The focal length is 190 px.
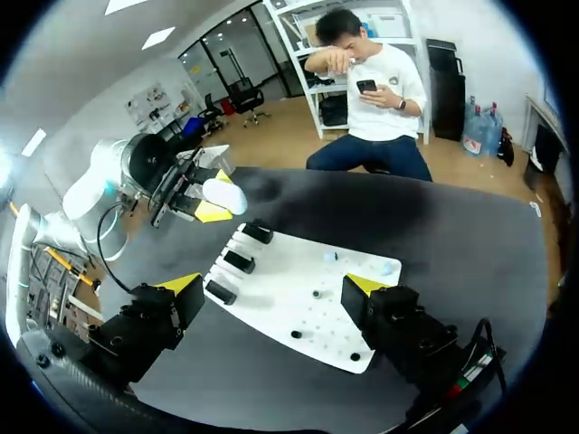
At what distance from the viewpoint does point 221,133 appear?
11.367 feet

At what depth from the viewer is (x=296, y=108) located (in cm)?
297.0

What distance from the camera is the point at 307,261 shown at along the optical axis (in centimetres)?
27.7

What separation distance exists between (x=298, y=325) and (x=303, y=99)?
383.7 centimetres

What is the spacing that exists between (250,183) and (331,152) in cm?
59.8

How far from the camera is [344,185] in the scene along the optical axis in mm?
363

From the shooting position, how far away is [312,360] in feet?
0.600

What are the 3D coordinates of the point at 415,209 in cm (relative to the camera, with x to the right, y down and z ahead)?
(23.2, -0.3, 26.6)

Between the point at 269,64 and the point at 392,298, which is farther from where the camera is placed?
the point at 269,64

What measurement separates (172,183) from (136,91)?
15.077 ft

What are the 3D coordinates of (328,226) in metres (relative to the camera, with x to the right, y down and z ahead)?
(0.083, 0.026, 0.314)

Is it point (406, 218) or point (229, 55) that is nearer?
point (406, 218)

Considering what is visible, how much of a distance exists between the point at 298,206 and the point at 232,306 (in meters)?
0.218

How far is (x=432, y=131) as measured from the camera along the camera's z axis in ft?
4.621

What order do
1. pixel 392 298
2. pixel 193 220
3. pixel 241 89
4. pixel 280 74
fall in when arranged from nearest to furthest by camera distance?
pixel 392 298 → pixel 193 220 → pixel 241 89 → pixel 280 74

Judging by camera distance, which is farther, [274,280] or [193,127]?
[193,127]

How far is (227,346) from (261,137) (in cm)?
264.1

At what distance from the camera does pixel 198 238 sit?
41.5cm

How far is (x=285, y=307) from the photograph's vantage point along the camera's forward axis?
240mm

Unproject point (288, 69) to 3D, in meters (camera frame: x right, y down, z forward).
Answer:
(0.181, -2.847, 3.078)

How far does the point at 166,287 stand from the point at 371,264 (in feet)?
0.803

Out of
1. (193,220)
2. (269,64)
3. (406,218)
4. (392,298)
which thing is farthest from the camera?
(269,64)

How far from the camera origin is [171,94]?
11.071ft
